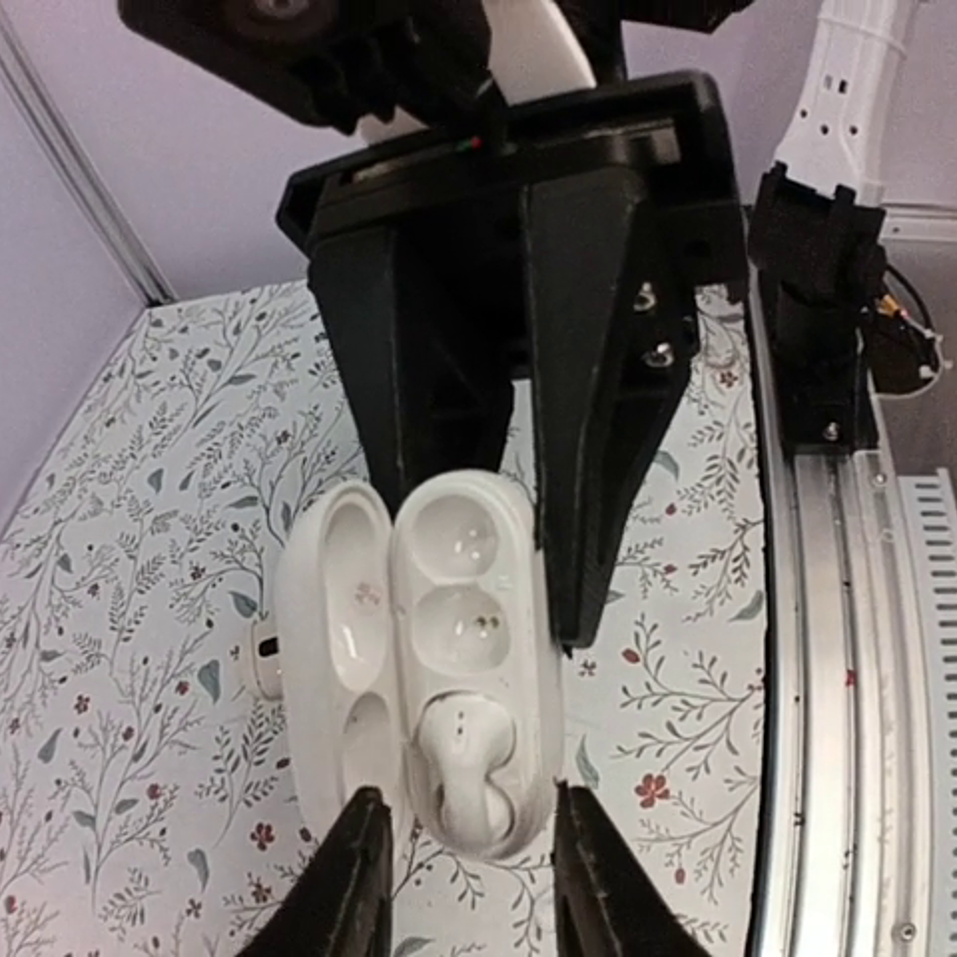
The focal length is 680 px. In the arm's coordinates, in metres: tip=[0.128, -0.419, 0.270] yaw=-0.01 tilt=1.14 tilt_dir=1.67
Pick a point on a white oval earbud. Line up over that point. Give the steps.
White oval earbud: pixel (465, 728)
Going straight down, the gripper lands at: (473, 813)
Offset right in the image: about 0.001 m
Offset up in the image: about 0.011 m
Image right, in the arm's axes = (cos(yaw), sin(yaw)) = (cos(-0.01), sin(-0.01)) = (1.000, -0.010)
Image up, in the arm's axes = (-sin(yaw), cos(yaw)) = (0.010, 1.000)
Move = offset right * image right + offset up * image up = 0.001 * (1.000, -0.010) + 0.011 * (0.010, 1.000) = (0.001, 0.011) m
Target = tip + move = (0.128, -0.419) + (0.001, 0.011) = (0.129, -0.408) m
Distance to move = sqrt(0.001^2 + 0.011^2) = 0.011 m
Lined up already (within 0.02 m)? 0.011 < 0.02, so yes
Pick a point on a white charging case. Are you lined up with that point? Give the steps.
White charging case: pixel (417, 613)
Going straight down, the gripper lands at: (473, 813)
Offset right in the image: about -0.007 m
Offset up in the image: about 0.030 m
Image right, in the arm's axes = (cos(yaw), sin(yaw)) = (cos(-0.01), sin(-0.01)) = (1.000, -0.010)
Image up, in the arm's axes = (-sin(yaw), cos(yaw)) = (0.010, 1.000)
Move = offset right * image right + offset up * image up = -0.007 * (1.000, -0.010) + 0.030 * (0.010, 1.000) = (-0.007, 0.030) m
Target = tip + move = (0.128, -0.419) + (-0.007, 0.030) = (0.121, -0.389) m
Distance to move = sqrt((-0.007)^2 + 0.030^2) = 0.031 m
Lined up (within 0.02 m)? 0.031 >= 0.02, so no
